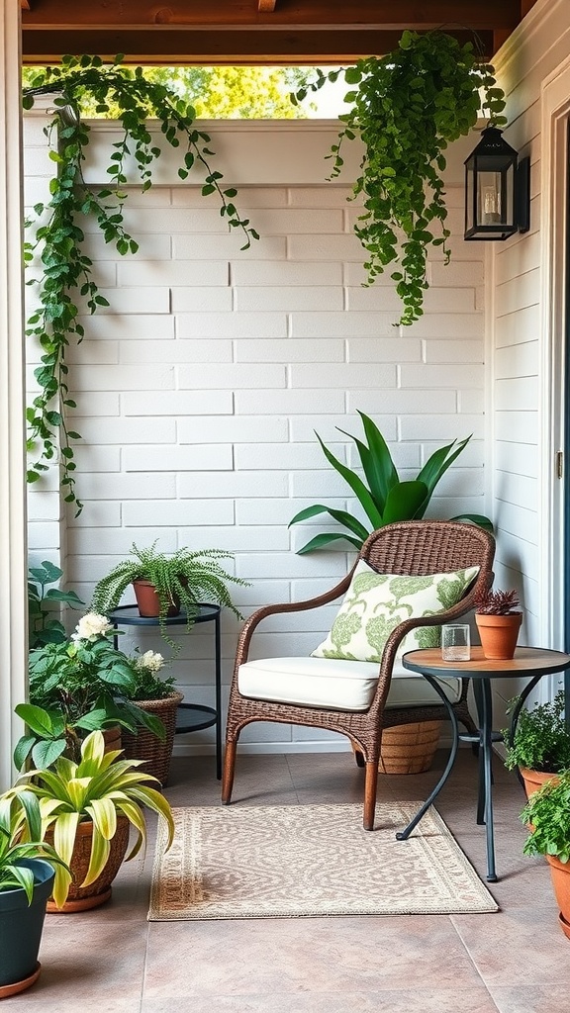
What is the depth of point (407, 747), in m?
4.184
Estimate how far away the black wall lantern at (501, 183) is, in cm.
401.2
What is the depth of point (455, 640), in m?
3.305
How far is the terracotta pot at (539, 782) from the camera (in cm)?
325.2
